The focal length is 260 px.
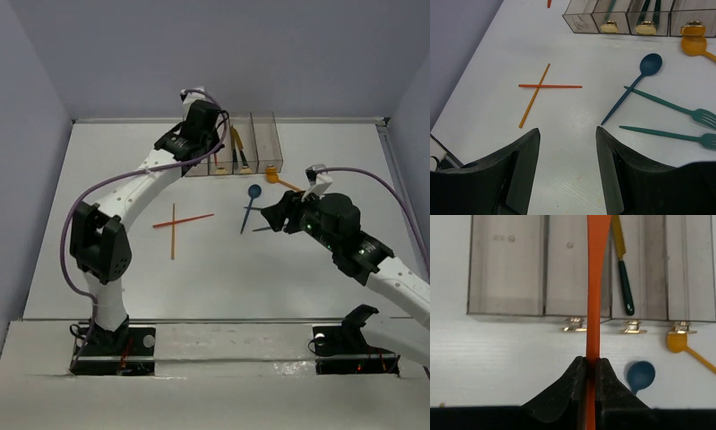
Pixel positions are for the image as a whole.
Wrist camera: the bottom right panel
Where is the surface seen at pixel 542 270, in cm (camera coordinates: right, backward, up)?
(-4.1, -36.8, 7.0)

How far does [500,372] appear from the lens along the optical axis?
1.119ft

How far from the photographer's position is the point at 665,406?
0.382 meters

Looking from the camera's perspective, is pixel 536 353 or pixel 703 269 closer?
pixel 536 353

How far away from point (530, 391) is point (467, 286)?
6.11 inches

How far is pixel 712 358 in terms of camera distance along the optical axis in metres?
0.408

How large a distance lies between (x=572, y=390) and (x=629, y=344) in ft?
0.981

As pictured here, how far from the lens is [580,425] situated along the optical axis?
0.099 meters

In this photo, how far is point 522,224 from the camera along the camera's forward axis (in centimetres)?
37.2

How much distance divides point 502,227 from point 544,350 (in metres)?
0.174

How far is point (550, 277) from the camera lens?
0.369 meters

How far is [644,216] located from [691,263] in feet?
0.347

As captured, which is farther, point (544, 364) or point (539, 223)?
point (539, 223)

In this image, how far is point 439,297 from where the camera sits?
1.113 ft

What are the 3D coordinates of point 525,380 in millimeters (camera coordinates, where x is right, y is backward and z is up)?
(-61, -346, -76)

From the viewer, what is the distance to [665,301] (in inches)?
13.49

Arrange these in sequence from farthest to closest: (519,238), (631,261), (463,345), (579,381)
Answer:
(631,261) → (519,238) → (463,345) → (579,381)

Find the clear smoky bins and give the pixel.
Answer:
[507,312]
